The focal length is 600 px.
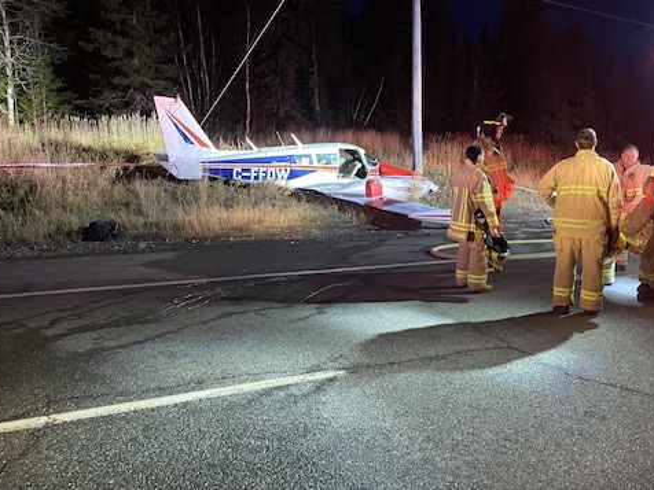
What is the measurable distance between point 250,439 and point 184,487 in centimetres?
57

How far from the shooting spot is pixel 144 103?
101 ft

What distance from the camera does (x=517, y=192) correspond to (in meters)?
18.0

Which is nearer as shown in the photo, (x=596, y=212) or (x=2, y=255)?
(x=596, y=212)

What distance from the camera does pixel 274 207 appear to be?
13.6 metres

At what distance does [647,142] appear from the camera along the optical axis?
61.8 metres

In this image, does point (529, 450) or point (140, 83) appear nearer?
point (529, 450)

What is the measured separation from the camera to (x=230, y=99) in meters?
40.6

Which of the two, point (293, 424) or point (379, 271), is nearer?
point (293, 424)

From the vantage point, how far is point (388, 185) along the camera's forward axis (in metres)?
14.9

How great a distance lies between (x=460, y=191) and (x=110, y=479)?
16.8ft

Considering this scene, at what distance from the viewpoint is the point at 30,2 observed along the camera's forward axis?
2225 cm

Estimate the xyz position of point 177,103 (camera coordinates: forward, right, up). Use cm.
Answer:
(1425, -360, 341)

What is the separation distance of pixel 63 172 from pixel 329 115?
32385mm

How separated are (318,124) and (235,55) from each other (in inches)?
292

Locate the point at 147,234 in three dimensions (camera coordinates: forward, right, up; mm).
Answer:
(11429, -3475, 213)

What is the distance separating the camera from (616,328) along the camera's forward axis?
5.62 m

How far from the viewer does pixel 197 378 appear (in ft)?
14.2

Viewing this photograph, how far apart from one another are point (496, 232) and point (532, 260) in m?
2.69

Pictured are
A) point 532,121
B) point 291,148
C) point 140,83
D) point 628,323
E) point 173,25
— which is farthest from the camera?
point 532,121

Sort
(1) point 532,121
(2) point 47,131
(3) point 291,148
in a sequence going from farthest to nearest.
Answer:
(1) point 532,121 → (2) point 47,131 → (3) point 291,148

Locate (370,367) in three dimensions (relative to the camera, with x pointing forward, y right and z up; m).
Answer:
(4.57, 0.33, -0.93)

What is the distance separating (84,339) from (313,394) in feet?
7.74
